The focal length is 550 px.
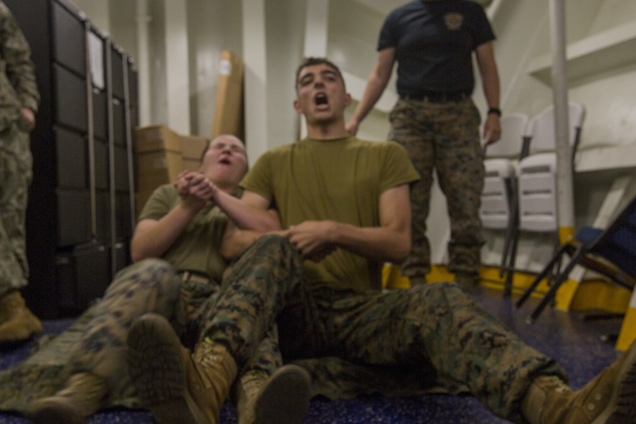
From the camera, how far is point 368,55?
5155 mm

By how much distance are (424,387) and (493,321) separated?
1.59ft

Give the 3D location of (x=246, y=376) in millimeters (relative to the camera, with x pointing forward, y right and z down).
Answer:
(1145, -153, 348)

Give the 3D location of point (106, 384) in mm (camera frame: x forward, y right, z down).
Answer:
(1045, -415, 339)

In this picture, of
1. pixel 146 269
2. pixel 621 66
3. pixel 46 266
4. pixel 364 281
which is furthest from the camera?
pixel 621 66

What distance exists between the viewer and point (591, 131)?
3.35 m

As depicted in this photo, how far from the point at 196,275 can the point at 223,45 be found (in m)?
4.31

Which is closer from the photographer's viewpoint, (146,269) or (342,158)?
(146,269)

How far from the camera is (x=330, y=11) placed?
513cm

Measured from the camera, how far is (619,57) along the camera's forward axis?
3.24 meters

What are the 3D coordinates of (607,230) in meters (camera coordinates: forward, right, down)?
(2.12, 1.08, 0.07)

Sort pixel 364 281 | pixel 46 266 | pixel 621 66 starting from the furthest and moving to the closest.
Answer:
1. pixel 621 66
2. pixel 46 266
3. pixel 364 281

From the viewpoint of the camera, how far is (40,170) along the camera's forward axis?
2.71 m

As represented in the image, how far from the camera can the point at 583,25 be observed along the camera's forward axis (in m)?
3.66

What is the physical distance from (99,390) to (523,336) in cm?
171

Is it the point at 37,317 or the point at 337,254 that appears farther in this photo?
the point at 37,317

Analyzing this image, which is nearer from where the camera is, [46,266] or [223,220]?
[223,220]

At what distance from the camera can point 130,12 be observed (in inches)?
211

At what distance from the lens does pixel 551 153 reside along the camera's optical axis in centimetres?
326

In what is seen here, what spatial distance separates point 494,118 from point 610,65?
1409mm

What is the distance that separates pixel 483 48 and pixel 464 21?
0.14m

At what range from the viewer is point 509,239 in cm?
347

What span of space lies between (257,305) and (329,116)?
0.68 meters
